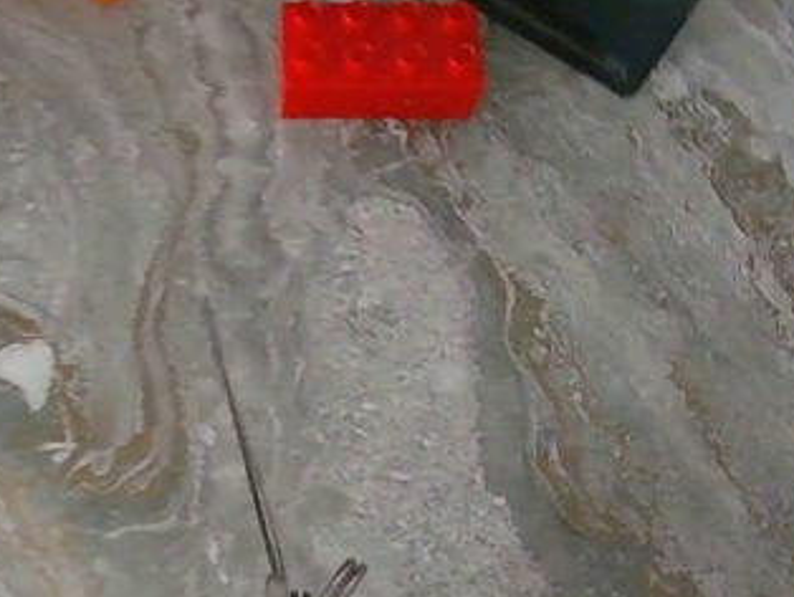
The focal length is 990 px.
Measured across, the red block located at (357, 59) comes to 3.5cm.
End to end, the red block located at (357, 59) spans about 6.2cm.
The distance from the camera to the red block located at (357, 59) comes out to 30.4cm.
